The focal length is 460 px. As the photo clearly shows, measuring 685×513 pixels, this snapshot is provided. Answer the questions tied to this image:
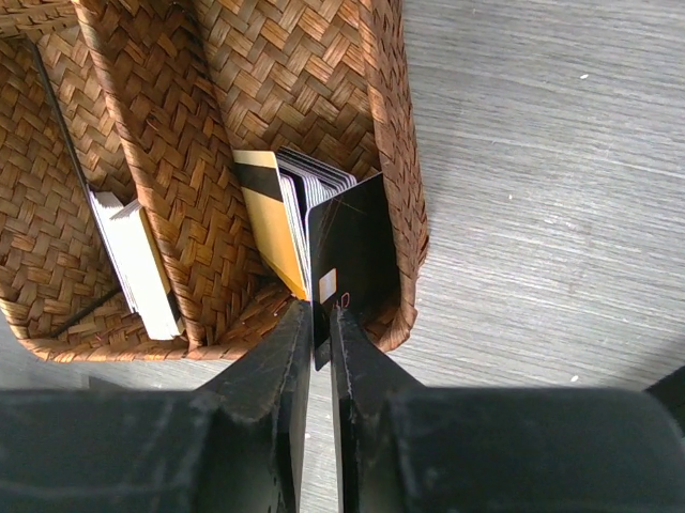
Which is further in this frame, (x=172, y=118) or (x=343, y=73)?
(x=343, y=73)

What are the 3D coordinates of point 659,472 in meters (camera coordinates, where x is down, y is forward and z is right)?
(0.015, 0.032, 0.022)

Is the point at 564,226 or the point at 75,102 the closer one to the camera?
the point at 564,226

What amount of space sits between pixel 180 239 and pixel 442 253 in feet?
0.421

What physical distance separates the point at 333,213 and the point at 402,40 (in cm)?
10.1

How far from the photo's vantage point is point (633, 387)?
0.245 metres

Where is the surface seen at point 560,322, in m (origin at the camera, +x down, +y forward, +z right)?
(0.034, 0.240, 0.112)

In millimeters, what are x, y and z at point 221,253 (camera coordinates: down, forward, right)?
(-1, 219, -58)

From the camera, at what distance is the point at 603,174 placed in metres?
0.208

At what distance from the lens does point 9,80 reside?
0.222 meters

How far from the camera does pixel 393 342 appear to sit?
0.172 m

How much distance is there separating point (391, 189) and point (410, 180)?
0.042 metres

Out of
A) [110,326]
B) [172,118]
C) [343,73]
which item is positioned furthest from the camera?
[110,326]

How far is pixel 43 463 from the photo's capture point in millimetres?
31

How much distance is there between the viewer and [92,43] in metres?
0.151

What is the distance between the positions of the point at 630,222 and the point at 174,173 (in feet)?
0.666

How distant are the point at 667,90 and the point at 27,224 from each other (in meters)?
0.295

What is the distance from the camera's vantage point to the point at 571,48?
0.630 ft

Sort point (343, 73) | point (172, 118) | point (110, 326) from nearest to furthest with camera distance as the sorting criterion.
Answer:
point (172, 118)
point (343, 73)
point (110, 326)

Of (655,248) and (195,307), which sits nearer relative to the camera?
(195,307)

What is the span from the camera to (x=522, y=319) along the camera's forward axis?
0.244m

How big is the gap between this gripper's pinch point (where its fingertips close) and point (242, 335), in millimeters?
74

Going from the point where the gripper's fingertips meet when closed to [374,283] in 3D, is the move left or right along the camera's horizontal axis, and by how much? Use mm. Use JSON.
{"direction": "right", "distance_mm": 19}

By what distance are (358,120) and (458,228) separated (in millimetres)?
72

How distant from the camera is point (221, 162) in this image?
226mm

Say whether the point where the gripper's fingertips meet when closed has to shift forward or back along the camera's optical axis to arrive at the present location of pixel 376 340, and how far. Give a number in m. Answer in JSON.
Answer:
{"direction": "forward", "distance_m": 0.028}

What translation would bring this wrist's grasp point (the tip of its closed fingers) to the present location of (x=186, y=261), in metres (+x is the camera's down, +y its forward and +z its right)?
(-0.015, 0.041, -0.057)
